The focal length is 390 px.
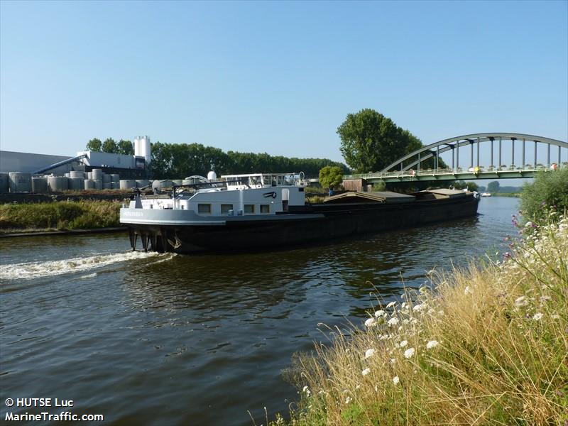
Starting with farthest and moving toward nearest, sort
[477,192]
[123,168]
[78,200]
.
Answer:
[123,168] → [477,192] → [78,200]

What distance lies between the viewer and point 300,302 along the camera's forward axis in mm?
12398

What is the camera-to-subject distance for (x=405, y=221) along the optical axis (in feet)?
117

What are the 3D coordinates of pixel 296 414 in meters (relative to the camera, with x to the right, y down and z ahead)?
(0.18, 3.00, 5.86)

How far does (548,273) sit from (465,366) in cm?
209

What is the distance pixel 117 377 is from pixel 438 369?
597 centimetres

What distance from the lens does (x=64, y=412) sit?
21.0ft

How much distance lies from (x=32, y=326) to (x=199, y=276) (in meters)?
6.48

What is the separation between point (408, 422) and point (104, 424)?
4776mm

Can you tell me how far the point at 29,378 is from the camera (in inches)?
299

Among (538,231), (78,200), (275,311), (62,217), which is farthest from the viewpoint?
(78,200)

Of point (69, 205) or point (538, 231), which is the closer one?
point (538, 231)

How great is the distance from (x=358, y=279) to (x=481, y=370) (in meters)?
11.5

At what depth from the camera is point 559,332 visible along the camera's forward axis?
3.84 meters

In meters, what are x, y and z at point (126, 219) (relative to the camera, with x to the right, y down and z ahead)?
(-8.45, 0.36, 21.17)

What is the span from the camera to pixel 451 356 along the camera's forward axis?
4.56 m

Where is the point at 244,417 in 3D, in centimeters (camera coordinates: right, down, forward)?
(-61, 318, 611)

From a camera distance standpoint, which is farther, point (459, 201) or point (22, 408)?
point (459, 201)

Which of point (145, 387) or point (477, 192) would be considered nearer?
point (145, 387)

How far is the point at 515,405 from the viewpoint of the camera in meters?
3.51

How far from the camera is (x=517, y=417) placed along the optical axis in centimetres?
336

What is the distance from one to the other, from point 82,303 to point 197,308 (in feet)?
12.4

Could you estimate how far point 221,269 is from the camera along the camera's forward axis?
1742 centimetres
